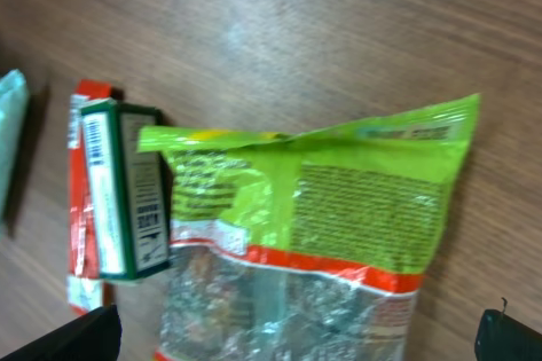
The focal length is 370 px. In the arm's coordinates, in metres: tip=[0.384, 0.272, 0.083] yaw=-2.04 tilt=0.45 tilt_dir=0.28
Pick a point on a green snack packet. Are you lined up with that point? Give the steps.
Green snack packet: at (309, 210)
Where the gripper would land: (343, 263)
Error right in the image ≈ -0.014 m
Error up in the image ≈ 0.021 m
Image right, in the arm's axes = (cos(yaw), sin(yaw)) = (cos(-2.04), sin(-2.04)) = (-0.452, -0.892)
Image up, in the arm's axes = (-sin(yaw), cos(yaw)) = (0.892, -0.452)
Move = error right * image right + error up * image up = -0.014 * (-0.452, -0.892) + 0.021 * (0.892, -0.452) = (0.025, 0.003) m
Target = tip + move = (0.384, 0.272) + (0.025, 0.003) = (0.409, 0.275) m
Distance to move = sqrt(0.025^2 + 0.003^2) = 0.025 m
Lined up (within 0.02 m)? 0.025 >= 0.02, so no
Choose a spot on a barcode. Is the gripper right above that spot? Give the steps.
Barcode: at (93, 144)
Where the gripper would land: (343, 263)
Error right in the image ≈ -0.130 m
Error up in the image ≈ 0.047 m
Image right, in the arm's axes = (cos(yaw), sin(yaw)) = (cos(-2.04), sin(-2.04)) = (-0.452, -0.892)
Image up, in the arm's axes = (-sin(yaw), cos(yaw)) = (0.892, -0.452)
Move = error right * image right + error up * image up = -0.130 * (-0.452, -0.892) + 0.047 * (0.892, -0.452) = (0.101, 0.095) m
Target = tip + move = (0.384, 0.272) + (0.101, 0.095) = (0.485, 0.367) m
Distance to move = sqrt(0.101^2 + 0.095^2) = 0.139 m
Lined up (within 0.02 m)? 0.139 >= 0.02, so no
